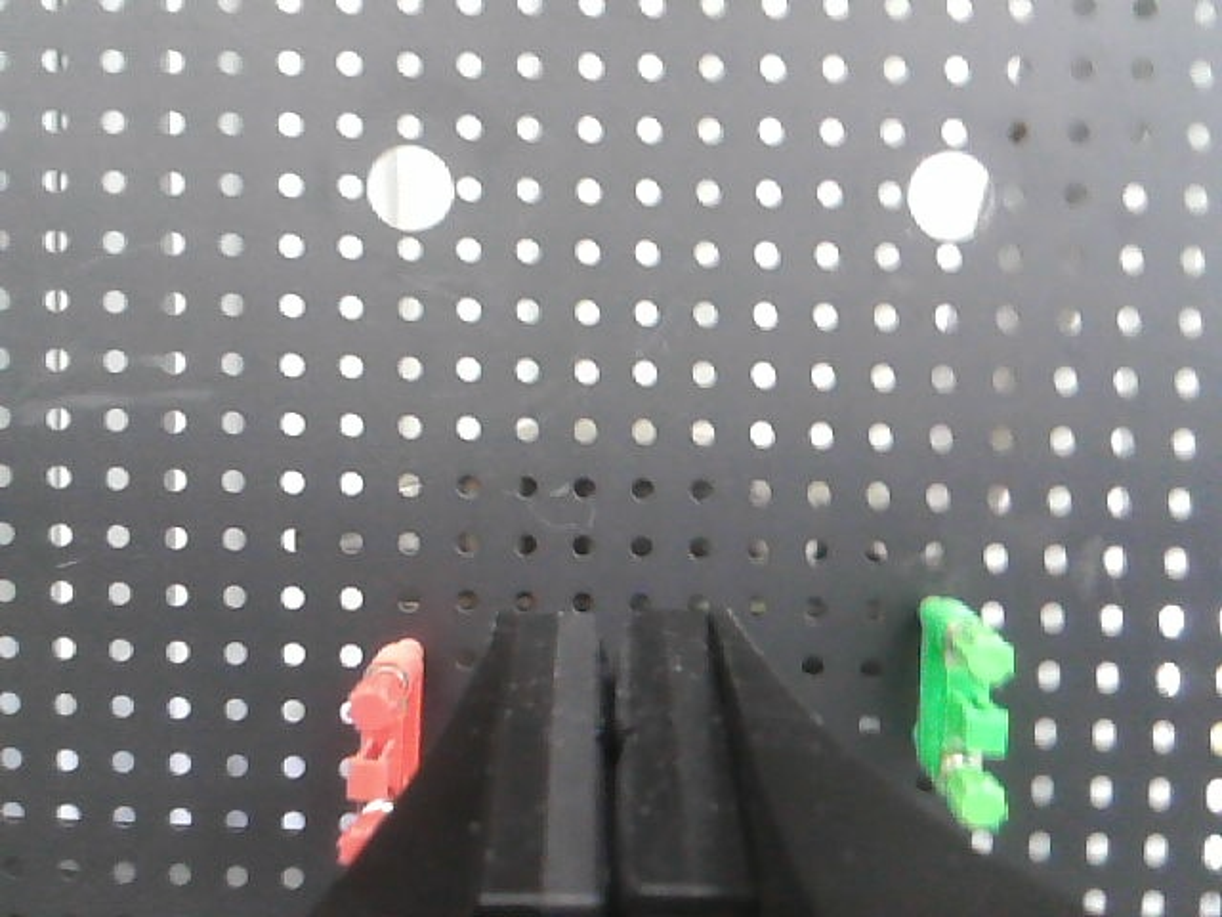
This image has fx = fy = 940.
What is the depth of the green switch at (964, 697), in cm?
23.1
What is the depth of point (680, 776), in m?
0.082
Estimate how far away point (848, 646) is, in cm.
26.4
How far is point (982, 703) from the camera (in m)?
0.235
